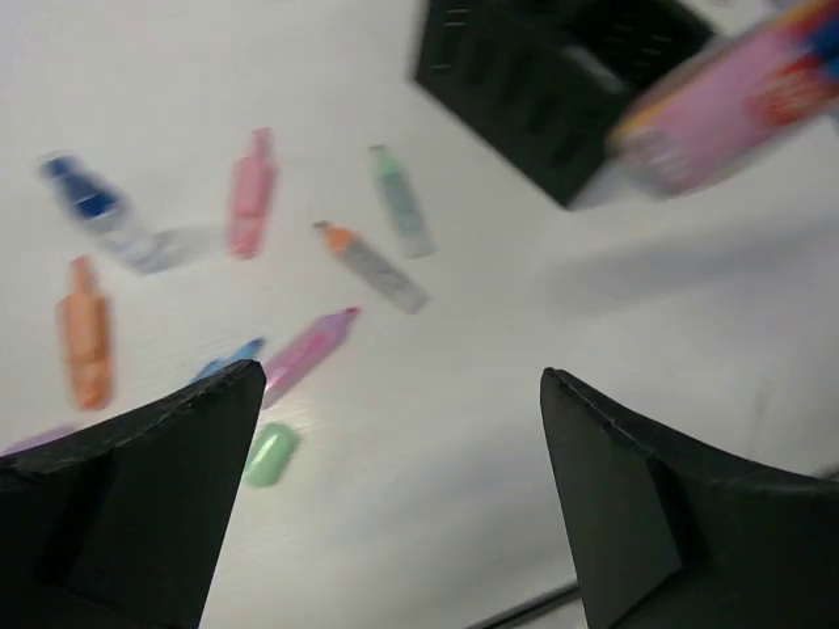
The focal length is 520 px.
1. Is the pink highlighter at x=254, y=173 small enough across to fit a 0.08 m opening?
yes
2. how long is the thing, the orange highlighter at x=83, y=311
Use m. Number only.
0.113
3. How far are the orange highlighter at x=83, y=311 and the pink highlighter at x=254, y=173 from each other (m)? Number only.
0.163
